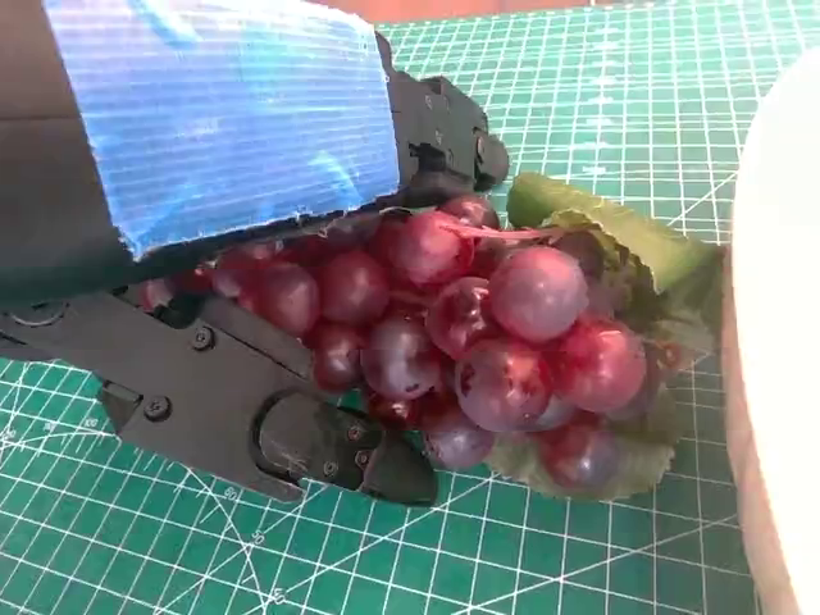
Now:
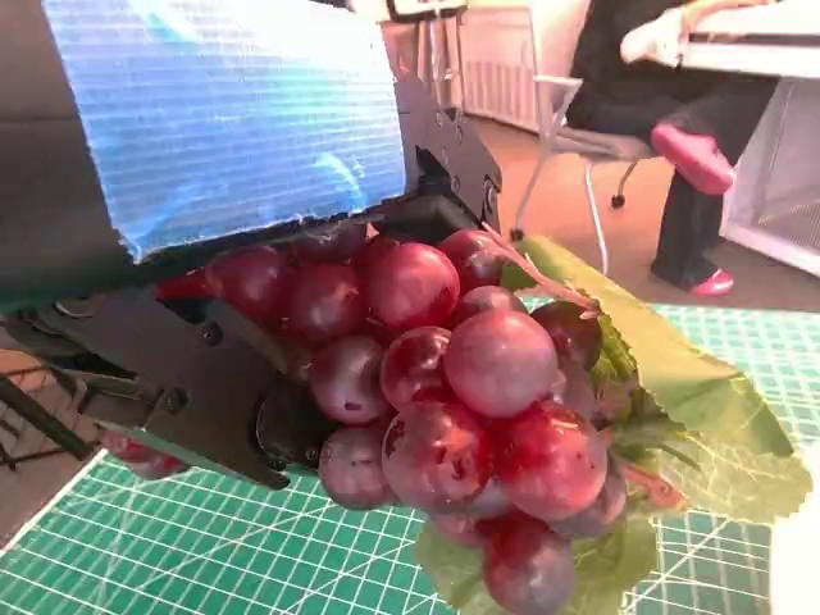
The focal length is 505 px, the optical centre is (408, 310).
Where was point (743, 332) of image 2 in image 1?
[741, 19]
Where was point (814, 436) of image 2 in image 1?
[809, 113]
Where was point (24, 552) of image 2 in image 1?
out of view
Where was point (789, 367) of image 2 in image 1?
[792, 47]
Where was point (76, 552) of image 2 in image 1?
out of view
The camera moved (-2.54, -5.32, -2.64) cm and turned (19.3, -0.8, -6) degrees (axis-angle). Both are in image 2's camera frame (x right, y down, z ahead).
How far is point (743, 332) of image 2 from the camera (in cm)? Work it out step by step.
Match in image 1: (741, 19)
Lens distortion: small
With the camera's turn undone = (741, 19) rotated by (-19.3, 0.8, 6) degrees = (731, 245)
Parallax in y = 245 − 332 = -87 px
Pixels from centre = 245 − 310 = -65 px
Depth = (focal length × move down − pixels from centre × move ahead) / parallax = (505 × (-5.32) − (-65) × (-2.64)) / (-87) = (-2686.6 − 171.6) / (-87) = -2858.2 / (-87) = 32.9 cm
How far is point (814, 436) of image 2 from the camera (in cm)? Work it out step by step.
Match in image 1: (809, 113)
Lens distortion: small
With the camera's turn undone = (809, 113) rotated by (-19.3, 0.8, 6) degrees = (807, 331)
Parallax in y = 331 − 436 = -105 px
Pixels from centre = 331 − 310 = 21 px
Depth = (focal length × move down − pixels from centre × move ahead) / parallax = (505 × (-5.32) − 21 × (-2.64)) / (-105) = (-2686.6 − (-55.44)) / (-105) = -2631.16 / (-105) = 25.1 cm
